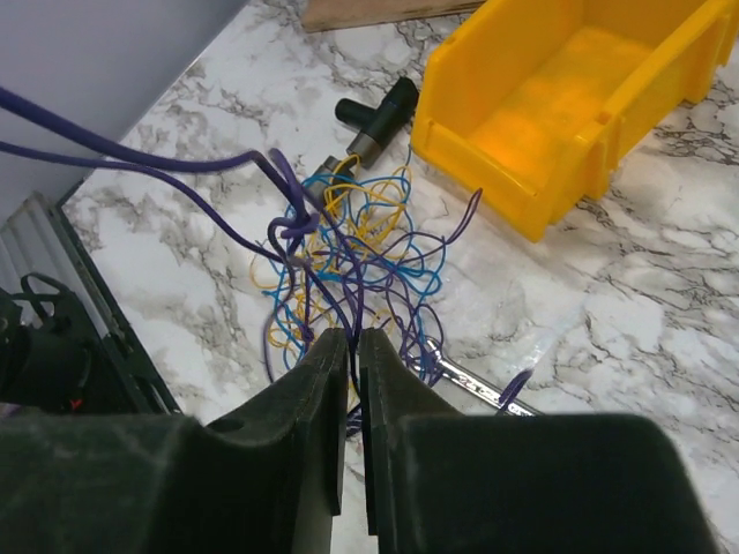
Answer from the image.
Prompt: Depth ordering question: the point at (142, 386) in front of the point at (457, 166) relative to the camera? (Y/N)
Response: N

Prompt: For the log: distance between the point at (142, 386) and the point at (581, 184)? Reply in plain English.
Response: Straight-line distance, the point at (142, 386) to the point at (581, 184): 37.2 cm.

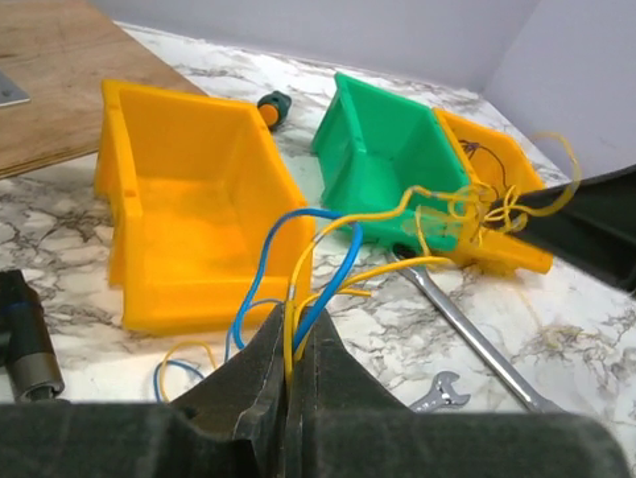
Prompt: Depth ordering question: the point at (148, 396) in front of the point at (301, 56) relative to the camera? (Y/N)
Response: Y

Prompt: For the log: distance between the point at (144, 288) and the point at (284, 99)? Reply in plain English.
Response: Straight-line distance, the point at (144, 288) to the point at (284, 99): 33.5 cm.

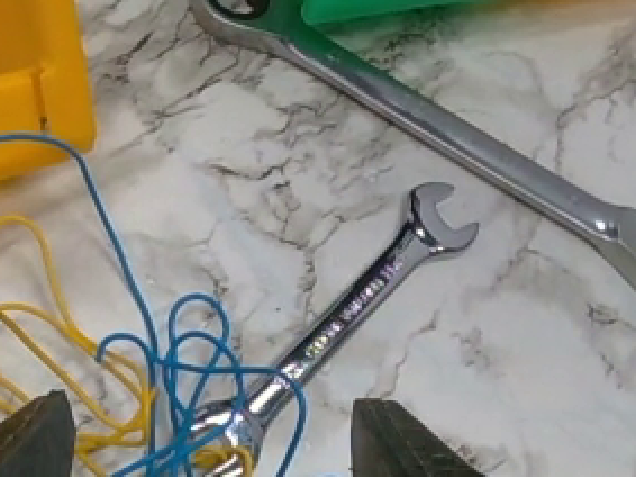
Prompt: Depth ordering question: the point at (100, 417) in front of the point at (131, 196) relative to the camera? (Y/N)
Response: Y

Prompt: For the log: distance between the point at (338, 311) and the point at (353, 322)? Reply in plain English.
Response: Straight-line distance, the point at (338, 311) to the point at (353, 322): 0.7 cm.

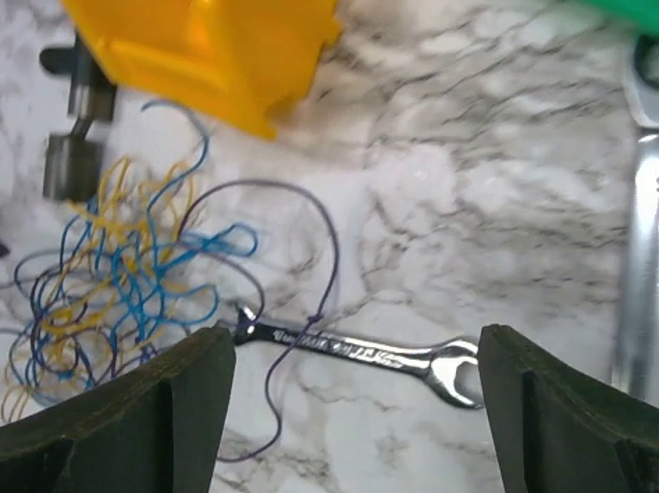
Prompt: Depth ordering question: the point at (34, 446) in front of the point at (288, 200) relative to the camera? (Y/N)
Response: Y

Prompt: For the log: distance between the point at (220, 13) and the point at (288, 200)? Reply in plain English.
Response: Straight-line distance, the point at (220, 13) to the point at (288, 200): 9.8 cm.

